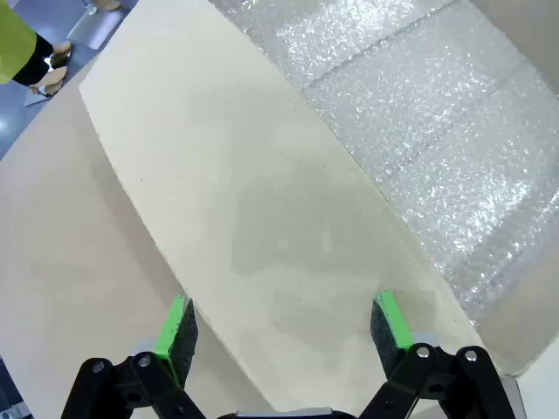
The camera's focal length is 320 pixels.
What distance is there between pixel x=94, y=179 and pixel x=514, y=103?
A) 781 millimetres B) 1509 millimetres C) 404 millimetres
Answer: C)
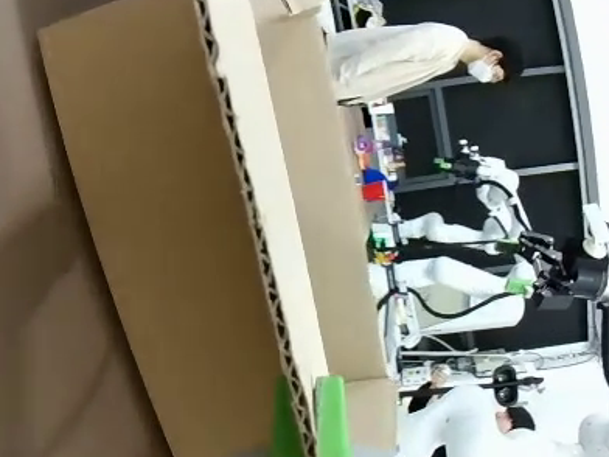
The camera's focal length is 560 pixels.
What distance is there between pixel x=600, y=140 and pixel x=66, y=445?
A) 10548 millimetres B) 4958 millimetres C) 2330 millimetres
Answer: B)
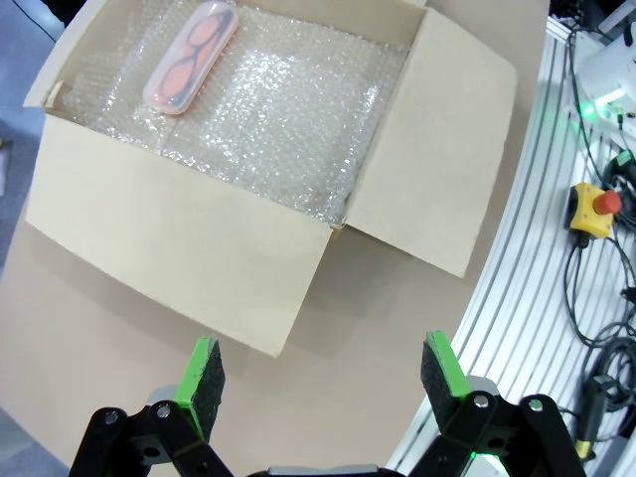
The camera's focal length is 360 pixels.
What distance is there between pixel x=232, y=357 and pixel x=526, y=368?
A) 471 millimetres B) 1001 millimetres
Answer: A)
